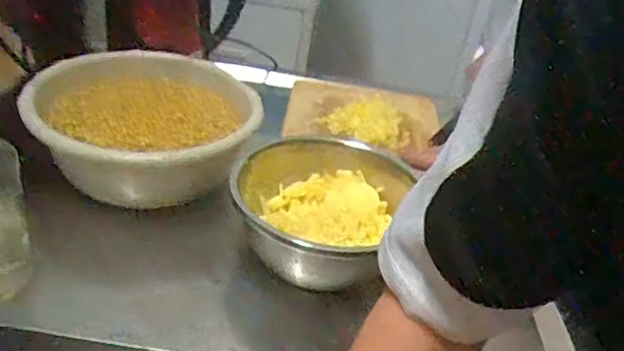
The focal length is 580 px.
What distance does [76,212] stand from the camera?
0.636 meters

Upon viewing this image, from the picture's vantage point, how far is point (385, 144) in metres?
0.851

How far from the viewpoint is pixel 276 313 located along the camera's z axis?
574 millimetres

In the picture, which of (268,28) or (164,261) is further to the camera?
(268,28)

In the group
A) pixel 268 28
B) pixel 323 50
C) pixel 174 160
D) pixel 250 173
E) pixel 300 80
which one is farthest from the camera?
pixel 323 50

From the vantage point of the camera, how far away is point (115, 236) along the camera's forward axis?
25.04 inches

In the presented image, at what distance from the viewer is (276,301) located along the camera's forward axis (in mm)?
587

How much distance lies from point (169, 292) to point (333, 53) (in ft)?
3.015

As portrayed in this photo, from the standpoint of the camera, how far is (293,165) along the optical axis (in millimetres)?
693

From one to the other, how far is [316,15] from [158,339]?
820 mm

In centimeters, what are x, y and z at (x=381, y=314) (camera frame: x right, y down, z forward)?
(4.8, 9.6, 39.7)

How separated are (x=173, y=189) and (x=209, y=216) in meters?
0.057

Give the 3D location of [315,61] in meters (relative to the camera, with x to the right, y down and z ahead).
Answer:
(0.008, -0.267, 1.360)

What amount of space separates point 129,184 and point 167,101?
0.512ft

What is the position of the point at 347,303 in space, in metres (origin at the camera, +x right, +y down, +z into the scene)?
(0.036, 0.130, 0.586)

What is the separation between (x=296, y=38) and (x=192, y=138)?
570mm

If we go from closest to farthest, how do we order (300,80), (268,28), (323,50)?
(300,80), (268,28), (323,50)

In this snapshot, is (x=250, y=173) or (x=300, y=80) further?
(x=300, y=80)

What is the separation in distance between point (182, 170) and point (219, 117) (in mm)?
148

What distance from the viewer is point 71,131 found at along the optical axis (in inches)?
26.03

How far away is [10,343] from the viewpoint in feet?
1.727

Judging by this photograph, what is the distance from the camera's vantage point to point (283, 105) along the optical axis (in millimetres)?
1091

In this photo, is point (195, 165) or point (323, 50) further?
point (323, 50)
